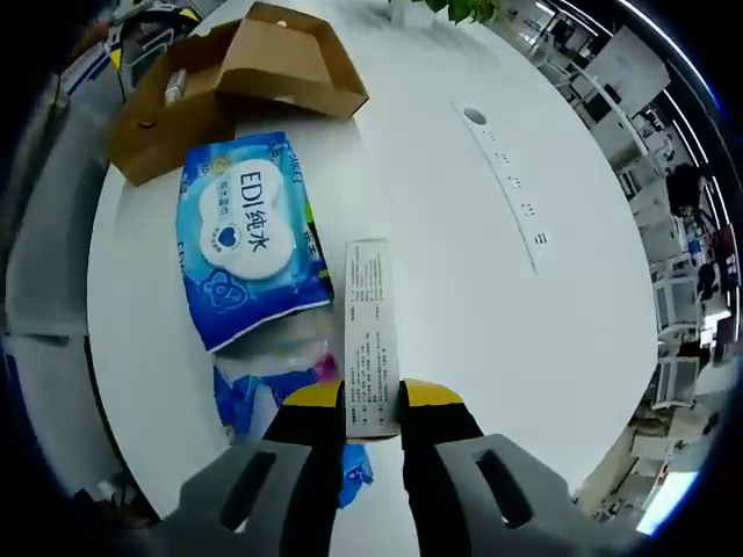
Compared with the spot now at the image centre, does the blue soft wipes pack slip out of the picture later or earlier when the camera turns left? Answer: later
Which half of a non-mirrored copy of this photo contains the blue soft wipes pack, right or left? Answer: left
